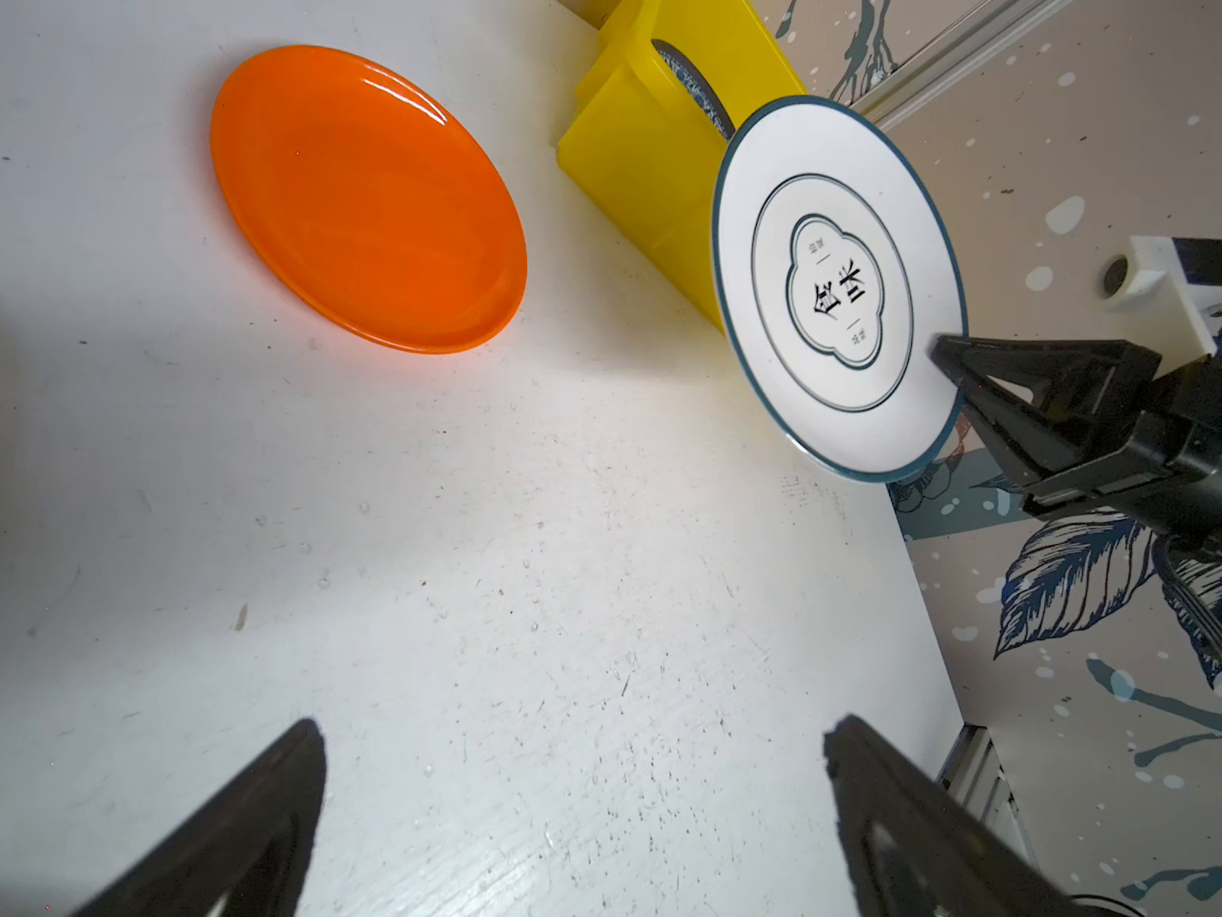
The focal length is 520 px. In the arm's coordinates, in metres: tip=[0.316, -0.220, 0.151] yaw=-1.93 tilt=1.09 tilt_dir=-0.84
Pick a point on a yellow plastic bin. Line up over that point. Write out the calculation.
Yellow plastic bin: pixel (641, 147)
Going straight down, the gripper lands at: (333, 723)
Offset right in the image ≈ 0.117 m
Offset up in the image ≈ 0.319 m
Image right, in the arm's axes = (cos(yaw), sin(yaw)) = (cos(-1.93), sin(-1.93)) = (-0.352, -0.936)
Image up, in the arm's axes = (-sin(yaw), cos(yaw)) = (0.936, -0.352)
Move = offset right · image right + offset up · image up = 0.117 · (-0.352, -0.936) + 0.319 · (0.936, -0.352) = (0.257, -0.222) m
Goal = tip + move = (0.316, -0.220) + (0.257, -0.222) = (0.573, -0.442) m
Distance to move = √(0.257² + (-0.222)²) = 0.340 m
Lined up to begin with (within 0.02 m)? 0.340 ≥ 0.02, so no
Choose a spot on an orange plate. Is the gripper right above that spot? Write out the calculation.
Orange plate: pixel (372, 205)
Going straight down, the gripper lands at: (333, 723)
Offset right in the image ≈ -0.024 m, after correcting for the viewing angle (in raw pixels, the point is right of the landing spot)
Offset up in the image ≈ 0.217 m
Image right, in the arm's axes = (cos(yaw), sin(yaw)) = (cos(-1.93), sin(-1.93)) = (-0.352, -0.936)
Image up, in the arm's axes = (-sin(yaw), cos(yaw)) = (0.936, -0.352)
Move = offset right · image right + offset up · image up = -0.024 · (-0.352, -0.936) + 0.217 · (0.936, -0.352) = (0.212, -0.054) m
Goal = tip + move = (0.316, -0.220) + (0.212, -0.054) = (0.528, -0.274) m
Distance to move = √(0.212² + (-0.054)²) = 0.219 m
Lined up (within 0.02 m)? 0.219 ≥ 0.02, so no
